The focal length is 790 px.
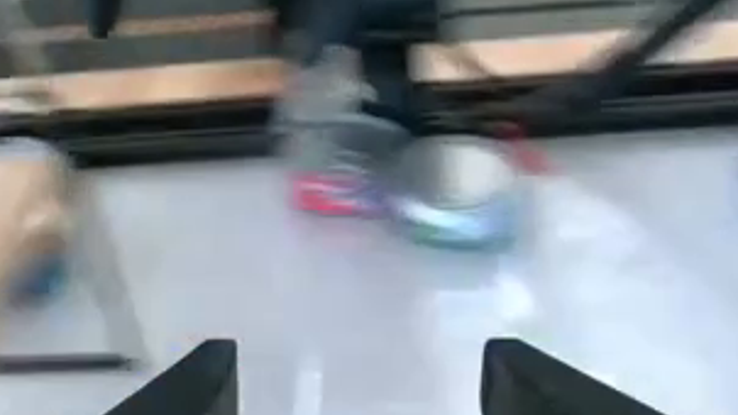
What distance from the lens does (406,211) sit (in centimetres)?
53.3

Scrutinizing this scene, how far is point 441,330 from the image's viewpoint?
1.546 ft

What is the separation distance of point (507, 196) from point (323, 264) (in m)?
0.127

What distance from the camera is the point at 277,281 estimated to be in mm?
511

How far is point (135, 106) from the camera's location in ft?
2.245

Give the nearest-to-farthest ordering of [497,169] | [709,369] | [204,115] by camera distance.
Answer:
[709,369], [497,169], [204,115]

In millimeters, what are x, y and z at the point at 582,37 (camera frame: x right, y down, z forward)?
(192, -154, 747)

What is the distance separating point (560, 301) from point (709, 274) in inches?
3.74

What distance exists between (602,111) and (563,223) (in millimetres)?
126

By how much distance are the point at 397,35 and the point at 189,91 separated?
22.8 centimetres

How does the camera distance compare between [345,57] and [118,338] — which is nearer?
[118,338]

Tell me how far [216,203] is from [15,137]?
199mm

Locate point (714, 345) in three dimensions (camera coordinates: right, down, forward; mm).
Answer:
(190, 77, 455)

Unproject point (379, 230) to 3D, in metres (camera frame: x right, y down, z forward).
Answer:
(0.006, 0.016, 0.549)

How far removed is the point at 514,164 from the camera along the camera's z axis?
1.809ft

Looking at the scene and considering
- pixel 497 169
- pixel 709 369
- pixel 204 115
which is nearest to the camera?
pixel 709 369

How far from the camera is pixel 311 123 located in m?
0.621

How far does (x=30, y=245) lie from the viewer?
324 mm

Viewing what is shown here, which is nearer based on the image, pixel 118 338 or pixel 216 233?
pixel 118 338

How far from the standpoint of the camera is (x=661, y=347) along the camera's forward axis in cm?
45.5

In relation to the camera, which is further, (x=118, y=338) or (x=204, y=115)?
(x=204, y=115)

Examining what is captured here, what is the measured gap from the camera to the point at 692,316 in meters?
0.473

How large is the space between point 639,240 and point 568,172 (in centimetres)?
8.6
